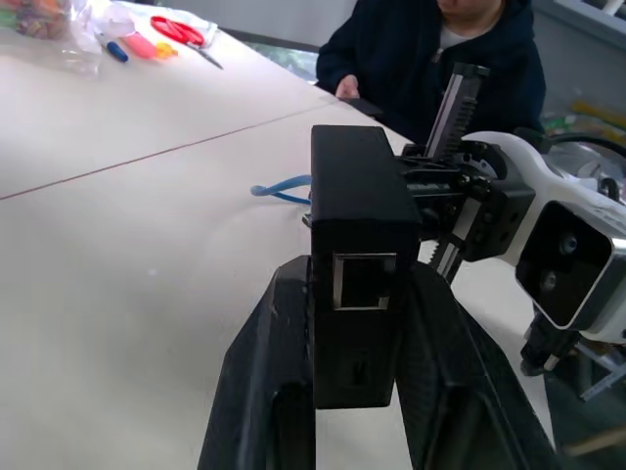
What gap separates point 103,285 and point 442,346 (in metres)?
0.206

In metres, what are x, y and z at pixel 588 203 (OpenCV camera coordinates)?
(0.106, -0.013, 0.146)

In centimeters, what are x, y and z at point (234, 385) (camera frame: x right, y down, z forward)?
(-1.3, 2.4, 6.2)

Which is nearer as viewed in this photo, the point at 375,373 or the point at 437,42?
the point at 375,373

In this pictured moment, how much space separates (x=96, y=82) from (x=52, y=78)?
40 mm

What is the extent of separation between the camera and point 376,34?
0.844m

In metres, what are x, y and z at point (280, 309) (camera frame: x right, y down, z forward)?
(-0.006, 0.014, 0.074)

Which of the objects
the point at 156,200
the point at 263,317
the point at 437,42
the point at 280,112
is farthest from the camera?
the point at 437,42

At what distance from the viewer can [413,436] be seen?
0.236 ft

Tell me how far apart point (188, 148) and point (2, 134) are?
14.1 cm

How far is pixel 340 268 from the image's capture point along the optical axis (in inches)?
3.05

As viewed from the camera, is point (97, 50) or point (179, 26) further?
point (179, 26)

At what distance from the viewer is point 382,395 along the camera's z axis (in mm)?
91

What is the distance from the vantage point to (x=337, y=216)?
0.243 ft

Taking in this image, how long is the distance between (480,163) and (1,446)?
0.223 meters

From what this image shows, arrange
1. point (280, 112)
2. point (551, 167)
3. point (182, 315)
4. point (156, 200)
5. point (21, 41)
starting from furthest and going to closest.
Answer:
1. point (280, 112)
2. point (21, 41)
3. point (156, 200)
4. point (182, 315)
5. point (551, 167)

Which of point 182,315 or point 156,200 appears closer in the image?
point 182,315

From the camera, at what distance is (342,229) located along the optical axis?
7.4cm

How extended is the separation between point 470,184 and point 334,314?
0.103 metres

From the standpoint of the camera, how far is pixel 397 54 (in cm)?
82.7

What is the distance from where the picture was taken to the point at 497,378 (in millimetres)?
63

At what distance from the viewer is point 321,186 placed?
0.084 metres

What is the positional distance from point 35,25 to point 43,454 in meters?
0.425
